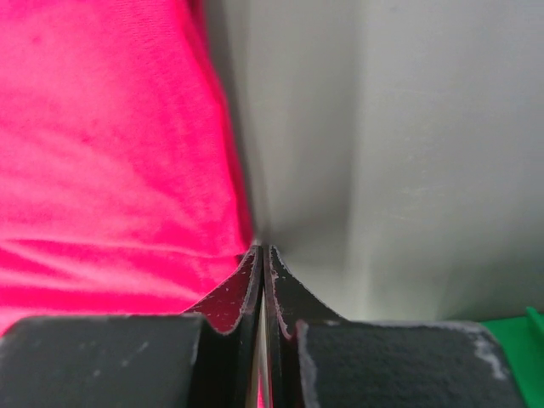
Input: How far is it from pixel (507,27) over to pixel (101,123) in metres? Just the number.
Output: 0.154
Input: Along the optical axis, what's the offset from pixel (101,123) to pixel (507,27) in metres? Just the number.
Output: -0.040
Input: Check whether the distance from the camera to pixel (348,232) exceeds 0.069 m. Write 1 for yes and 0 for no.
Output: 1
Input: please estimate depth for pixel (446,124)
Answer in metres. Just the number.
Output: 0.117
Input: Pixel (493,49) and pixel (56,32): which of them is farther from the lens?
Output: pixel (56,32)
